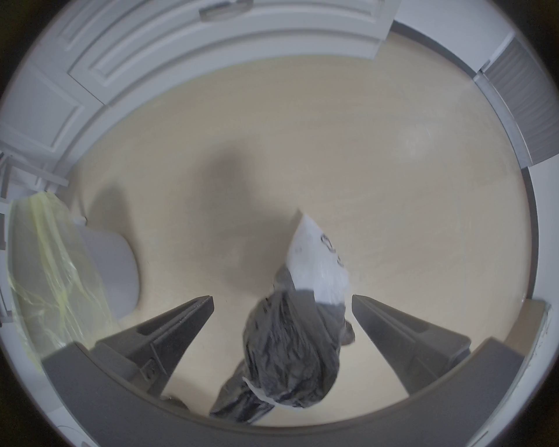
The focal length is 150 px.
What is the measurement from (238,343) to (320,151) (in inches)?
13.17

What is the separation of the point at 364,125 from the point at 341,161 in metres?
0.11

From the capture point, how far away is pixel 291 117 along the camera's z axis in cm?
23.8

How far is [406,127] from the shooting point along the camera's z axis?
9.20 inches

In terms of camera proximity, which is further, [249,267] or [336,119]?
[336,119]

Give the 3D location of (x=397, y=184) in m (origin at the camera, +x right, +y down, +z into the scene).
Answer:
(0.206, -0.068, 0.218)

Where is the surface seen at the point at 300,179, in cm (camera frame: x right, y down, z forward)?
(3.2, -6.7, 22.2)

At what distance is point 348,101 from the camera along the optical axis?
0.797 ft

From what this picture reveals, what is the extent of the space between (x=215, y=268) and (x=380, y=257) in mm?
253

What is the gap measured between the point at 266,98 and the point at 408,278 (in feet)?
1.39

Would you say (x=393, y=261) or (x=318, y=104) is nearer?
(x=393, y=261)

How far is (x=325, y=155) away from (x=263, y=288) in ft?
0.74

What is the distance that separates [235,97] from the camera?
0.25m

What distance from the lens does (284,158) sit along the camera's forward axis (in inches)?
8.96

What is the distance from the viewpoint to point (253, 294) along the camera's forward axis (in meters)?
0.20

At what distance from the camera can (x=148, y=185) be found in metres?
0.23

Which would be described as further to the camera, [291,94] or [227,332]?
[291,94]

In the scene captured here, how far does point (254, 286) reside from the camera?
8.09 inches

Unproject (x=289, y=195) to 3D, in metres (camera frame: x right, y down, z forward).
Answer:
(0.016, -0.041, 0.220)

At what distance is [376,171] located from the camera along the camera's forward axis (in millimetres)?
221

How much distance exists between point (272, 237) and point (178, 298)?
189 mm
